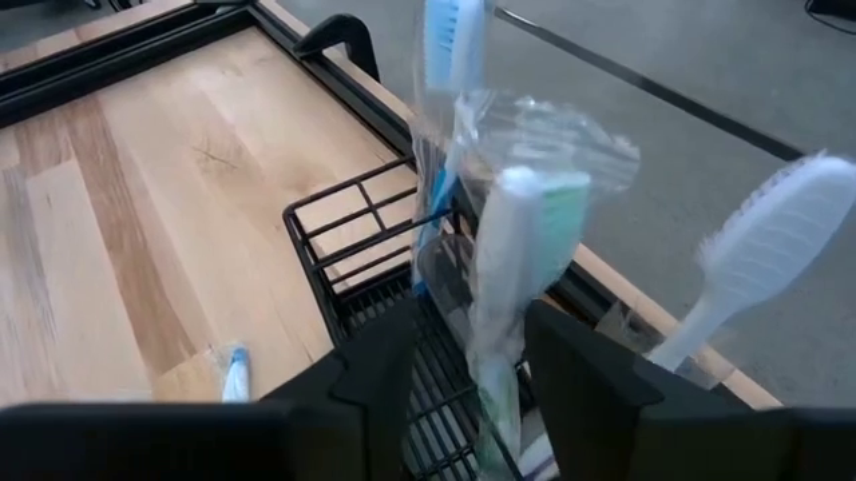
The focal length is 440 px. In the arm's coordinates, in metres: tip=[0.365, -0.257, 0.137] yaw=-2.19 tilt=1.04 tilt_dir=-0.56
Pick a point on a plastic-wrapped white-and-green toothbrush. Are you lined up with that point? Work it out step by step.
Plastic-wrapped white-and-green toothbrush: at (515, 241)
Going straight down, the gripper lands at: (470, 315)
Error right in the image ≈ 0.010 m
Error up in the image ≈ 0.006 m
Image right, in the arm's axes = (cos(yaw), sin(yaw)) = (cos(-2.19), sin(-2.19)) = (-0.580, -0.814)
Image up, in the arm's axes = (-sin(yaw), cos(yaw)) = (0.814, -0.580)
Move = error right × image right + error up × image up = 0.010 × (-0.580, -0.814) + 0.006 × (0.814, -0.580) = (-0.001, -0.012) m
Goal = tip + move = (0.365, -0.257) + (-0.001, -0.012) = (0.364, -0.269) m
Distance to move = √((-0.001)² + (-0.012)²) = 0.012 m
Lined up (within 0.02 m)? 0.012 < 0.02, so yes
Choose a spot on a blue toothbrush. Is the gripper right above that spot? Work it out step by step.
Blue toothbrush: at (440, 39)
Going straight down, the gripper lands at: (470, 315)
Error right in the image ≈ -0.004 m
Error up in the image ≈ 0.068 m
Image right, in the arm's axes = (cos(yaw), sin(yaw)) = (cos(-2.19), sin(-2.19)) = (-0.580, -0.814)
Image up, in the arm's axes = (-sin(yaw), cos(yaw)) = (0.814, -0.580)
Move = error right × image right + error up × image up = -0.004 × (-0.580, -0.814) + 0.068 × (0.814, -0.580) = (0.058, -0.036) m
Goal = tip + move = (0.365, -0.257) + (0.058, -0.036) = (0.423, -0.293) m
Distance to move = √(0.058² + (-0.036)²) = 0.068 m
Lined up (within 0.02 m)? 0.068 ≥ 0.02, so no
